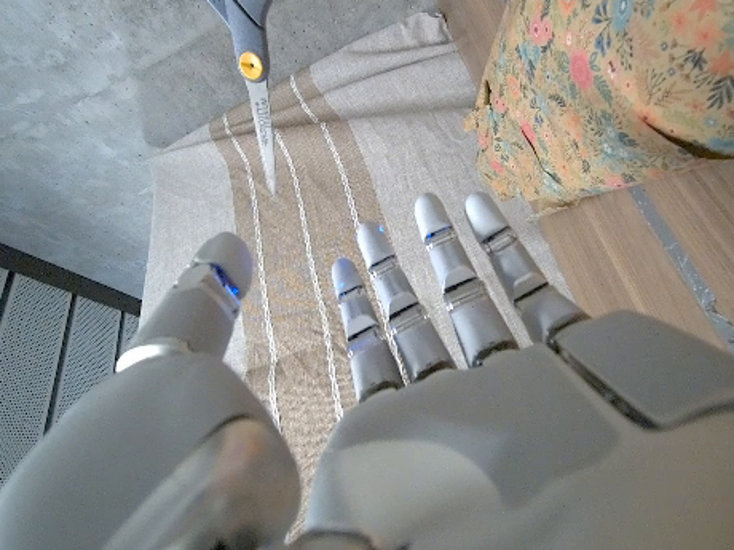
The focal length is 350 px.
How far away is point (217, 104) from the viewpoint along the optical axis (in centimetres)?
102.8

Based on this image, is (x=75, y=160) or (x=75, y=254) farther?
(x=75, y=254)

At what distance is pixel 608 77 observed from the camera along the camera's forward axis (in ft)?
0.615

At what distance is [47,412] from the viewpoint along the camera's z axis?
1.317m

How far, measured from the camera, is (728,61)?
0.410 ft

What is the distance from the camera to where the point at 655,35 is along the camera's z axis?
0.484 feet

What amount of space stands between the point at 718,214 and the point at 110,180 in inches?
55.23

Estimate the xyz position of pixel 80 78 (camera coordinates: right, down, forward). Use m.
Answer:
(-0.687, -0.435, 0.921)

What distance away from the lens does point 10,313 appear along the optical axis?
4.215 feet

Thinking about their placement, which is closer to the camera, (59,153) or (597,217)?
(597,217)

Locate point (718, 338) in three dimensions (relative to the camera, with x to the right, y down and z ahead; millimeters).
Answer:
(252, 42, 236)

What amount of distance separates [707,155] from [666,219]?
11.0cm

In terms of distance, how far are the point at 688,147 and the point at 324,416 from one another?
1.761ft

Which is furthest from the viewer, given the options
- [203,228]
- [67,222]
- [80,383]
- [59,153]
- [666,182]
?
[80,383]

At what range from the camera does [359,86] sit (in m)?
0.899

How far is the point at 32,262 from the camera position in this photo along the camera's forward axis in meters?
1.367

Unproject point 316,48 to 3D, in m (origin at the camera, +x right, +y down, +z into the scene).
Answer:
(-0.127, -0.544, 0.953)

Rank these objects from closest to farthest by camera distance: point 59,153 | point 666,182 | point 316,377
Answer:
point 666,182 → point 316,377 → point 59,153

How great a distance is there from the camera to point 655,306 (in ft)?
1.002

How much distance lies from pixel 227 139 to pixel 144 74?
22.5 centimetres

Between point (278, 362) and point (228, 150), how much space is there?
57.8 cm

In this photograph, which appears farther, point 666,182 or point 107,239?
point 107,239

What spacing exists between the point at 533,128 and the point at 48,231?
155.2 cm
